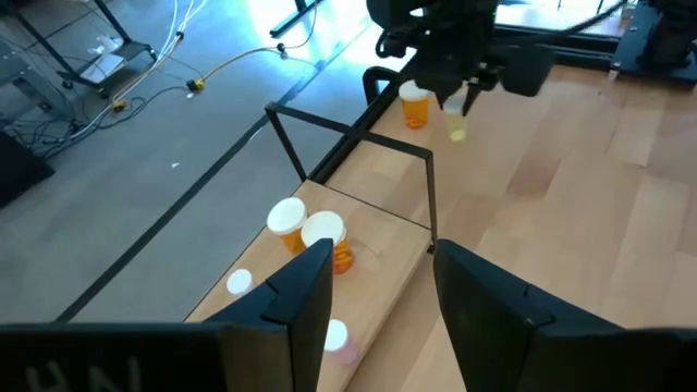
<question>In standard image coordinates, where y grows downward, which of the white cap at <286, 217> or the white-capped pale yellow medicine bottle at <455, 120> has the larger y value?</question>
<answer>the white cap</answer>
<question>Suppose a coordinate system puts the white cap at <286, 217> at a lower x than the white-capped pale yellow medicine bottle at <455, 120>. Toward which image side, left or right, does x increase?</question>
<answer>right</answer>
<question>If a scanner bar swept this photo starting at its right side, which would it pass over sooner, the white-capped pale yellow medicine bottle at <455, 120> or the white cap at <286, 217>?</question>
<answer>the white-capped pale yellow medicine bottle</answer>
